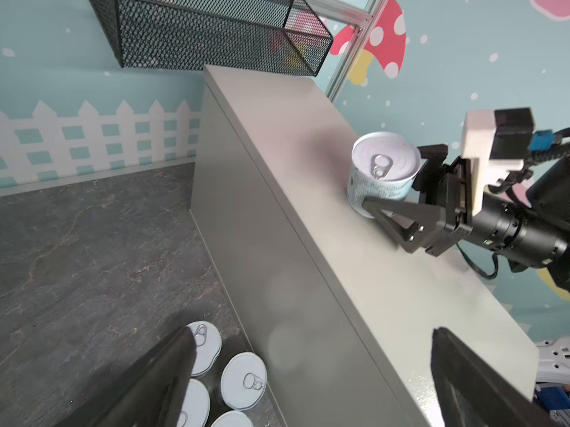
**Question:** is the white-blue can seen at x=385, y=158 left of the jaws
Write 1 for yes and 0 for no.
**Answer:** 0

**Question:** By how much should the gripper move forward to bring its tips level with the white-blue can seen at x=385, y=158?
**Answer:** 19.5 cm

